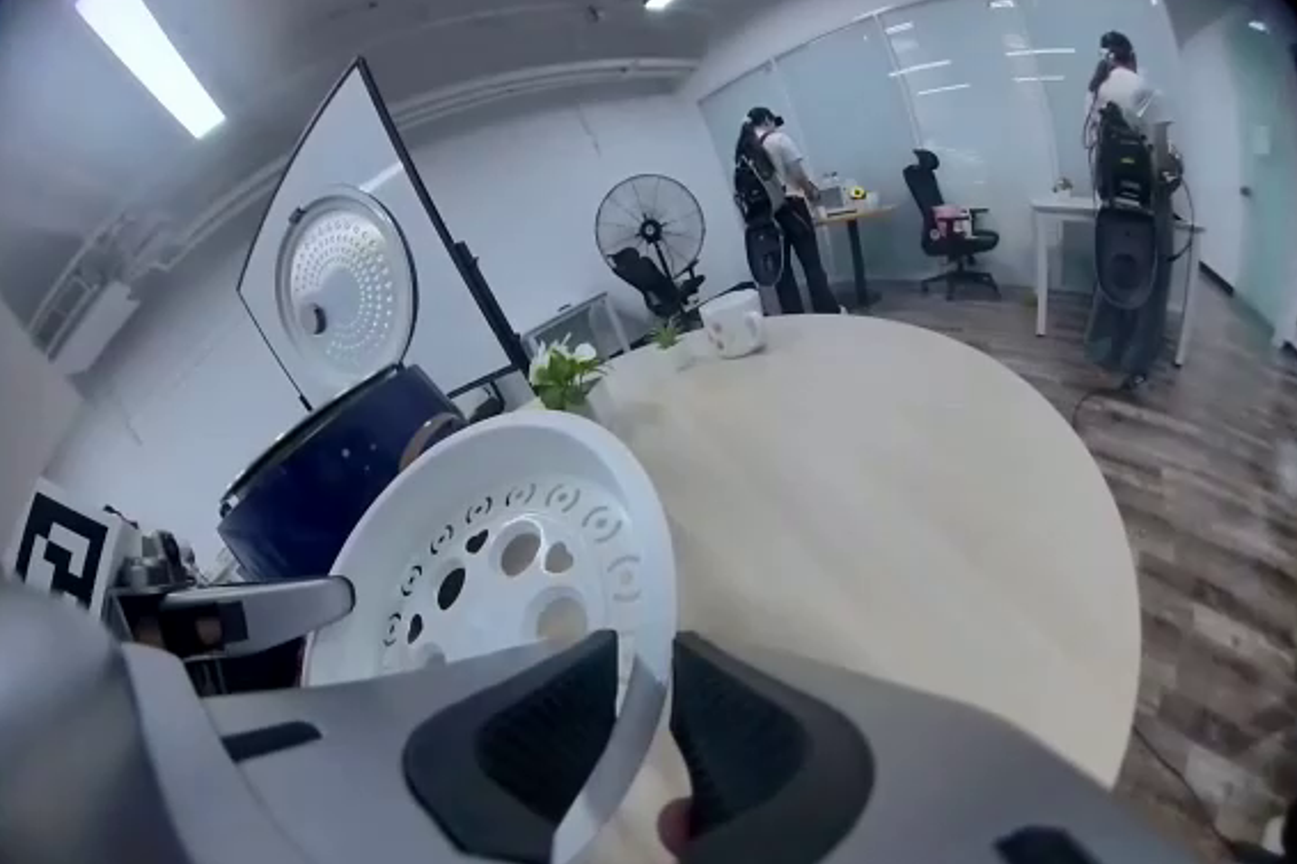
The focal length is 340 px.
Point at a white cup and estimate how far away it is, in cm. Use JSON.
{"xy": [734, 317], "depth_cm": 49.4}
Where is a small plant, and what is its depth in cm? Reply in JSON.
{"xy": [560, 374], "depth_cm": 43.3}
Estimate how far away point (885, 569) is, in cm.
18.8
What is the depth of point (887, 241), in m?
2.455
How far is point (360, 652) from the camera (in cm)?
15.3
